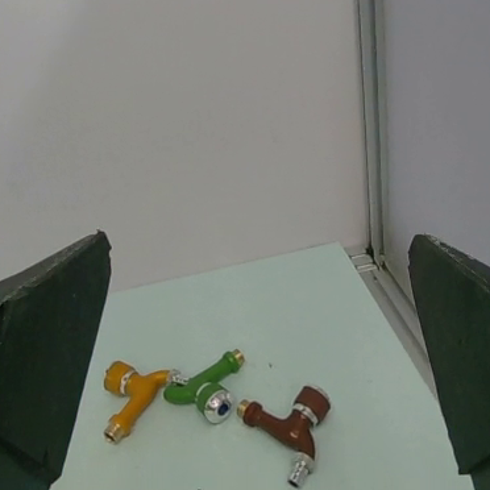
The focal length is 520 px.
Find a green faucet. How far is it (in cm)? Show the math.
Location: (202, 390)
Endpoints: (201, 371), (225, 419)
Size in the image = sqrt((225 - 201)^2 + (419 - 371)^2) = 54 px
True size ≈ 6.5 cm
Depth = focal length * true size / size in the image = 520 * 6.5 / 54 = 62.6 cm
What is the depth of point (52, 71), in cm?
67.6
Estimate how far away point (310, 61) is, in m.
0.732
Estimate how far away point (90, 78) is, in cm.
68.8
